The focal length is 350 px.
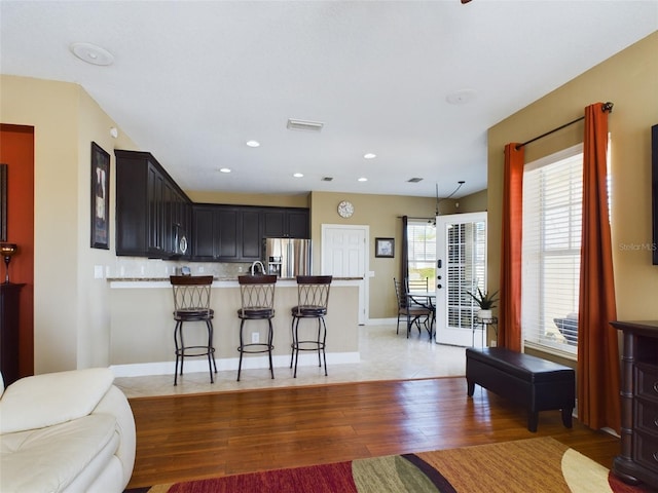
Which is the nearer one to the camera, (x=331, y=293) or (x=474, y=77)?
(x=474, y=77)

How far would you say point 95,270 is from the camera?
3125mm

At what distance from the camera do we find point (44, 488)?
1.11 meters

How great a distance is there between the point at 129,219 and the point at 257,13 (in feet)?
8.57

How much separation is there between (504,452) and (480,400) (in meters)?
0.89

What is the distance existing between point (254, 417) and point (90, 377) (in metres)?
1.26

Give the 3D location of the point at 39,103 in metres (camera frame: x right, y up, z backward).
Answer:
(-2.28, 1.13, -2.73)

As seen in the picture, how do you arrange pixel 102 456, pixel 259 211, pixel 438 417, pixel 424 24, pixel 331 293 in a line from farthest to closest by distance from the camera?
pixel 259 211 > pixel 331 293 > pixel 438 417 > pixel 424 24 > pixel 102 456

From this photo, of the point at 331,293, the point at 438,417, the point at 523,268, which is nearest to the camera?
the point at 438,417

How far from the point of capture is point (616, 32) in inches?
85.7

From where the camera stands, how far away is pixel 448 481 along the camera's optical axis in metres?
1.87

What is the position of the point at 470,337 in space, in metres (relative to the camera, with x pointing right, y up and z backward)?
(2.08, -1.34, -5.09)

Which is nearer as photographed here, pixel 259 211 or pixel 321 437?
pixel 321 437

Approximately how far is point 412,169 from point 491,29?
3202mm

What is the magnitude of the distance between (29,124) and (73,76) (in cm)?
52

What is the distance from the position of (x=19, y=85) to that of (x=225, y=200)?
14.4 feet

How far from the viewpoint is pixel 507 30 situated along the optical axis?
213 cm

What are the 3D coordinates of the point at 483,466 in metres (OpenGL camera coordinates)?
(0.90, -1.28, -2.01)

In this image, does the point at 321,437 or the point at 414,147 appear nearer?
the point at 321,437

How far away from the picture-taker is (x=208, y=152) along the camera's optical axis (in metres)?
4.51

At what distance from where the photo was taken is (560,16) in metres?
2.03

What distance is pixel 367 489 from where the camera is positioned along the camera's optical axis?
5.90 feet

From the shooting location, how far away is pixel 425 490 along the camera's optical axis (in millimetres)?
1791
